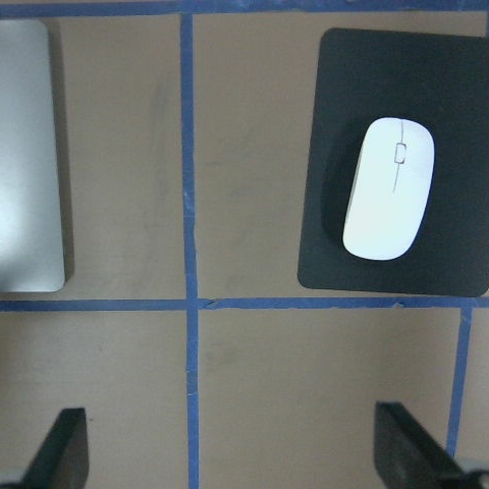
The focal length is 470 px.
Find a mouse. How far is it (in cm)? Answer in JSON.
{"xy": [390, 188], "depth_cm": 36.4}
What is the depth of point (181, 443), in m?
0.435
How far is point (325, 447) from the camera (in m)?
0.436
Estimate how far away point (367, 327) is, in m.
0.412
